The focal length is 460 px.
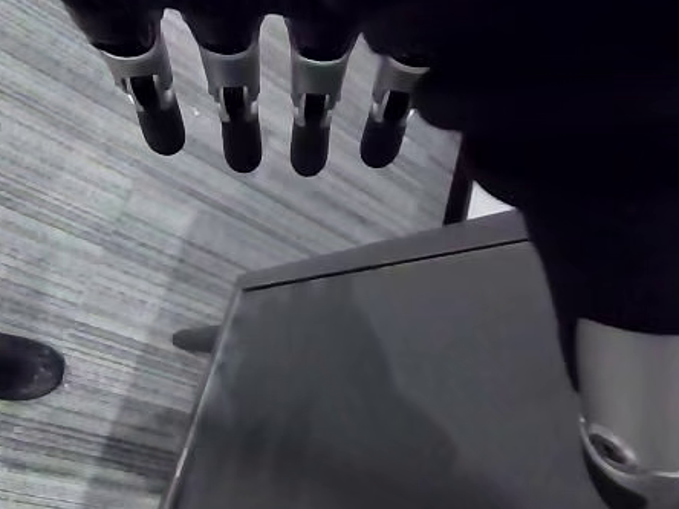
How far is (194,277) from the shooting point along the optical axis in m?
0.621

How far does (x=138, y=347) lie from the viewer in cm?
57.8

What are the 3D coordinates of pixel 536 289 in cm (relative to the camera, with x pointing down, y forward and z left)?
(1.3, 18.1, -7.6)

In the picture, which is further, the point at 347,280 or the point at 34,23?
the point at 34,23

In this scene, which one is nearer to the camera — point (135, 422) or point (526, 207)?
point (526, 207)

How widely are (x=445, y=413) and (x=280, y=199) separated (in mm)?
539

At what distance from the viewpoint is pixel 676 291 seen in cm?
6.4

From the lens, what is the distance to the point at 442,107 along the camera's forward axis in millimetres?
70

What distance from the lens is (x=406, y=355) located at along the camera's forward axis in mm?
228

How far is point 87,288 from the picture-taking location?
55.4cm

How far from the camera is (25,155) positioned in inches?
20.85

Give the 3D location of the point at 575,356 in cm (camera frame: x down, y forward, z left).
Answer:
(1.8, 8.4, -4.2)

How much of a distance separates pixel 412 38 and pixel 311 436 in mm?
242

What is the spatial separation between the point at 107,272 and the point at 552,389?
21.23 inches

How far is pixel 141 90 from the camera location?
131 millimetres

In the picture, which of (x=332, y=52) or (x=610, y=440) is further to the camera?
(x=332, y=52)

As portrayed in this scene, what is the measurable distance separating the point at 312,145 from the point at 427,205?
717mm

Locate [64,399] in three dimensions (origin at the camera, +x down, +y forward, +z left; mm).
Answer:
(165, 534, 314)

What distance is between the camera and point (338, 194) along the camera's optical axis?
756 millimetres

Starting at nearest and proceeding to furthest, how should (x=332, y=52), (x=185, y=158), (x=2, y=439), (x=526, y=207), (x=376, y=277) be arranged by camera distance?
(x=526, y=207) < (x=332, y=52) < (x=376, y=277) < (x=2, y=439) < (x=185, y=158)

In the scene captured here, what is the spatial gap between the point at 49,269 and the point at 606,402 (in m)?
0.594

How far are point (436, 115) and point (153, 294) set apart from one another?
58.1 centimetres

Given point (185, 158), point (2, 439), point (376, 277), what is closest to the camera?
point (376, 277)
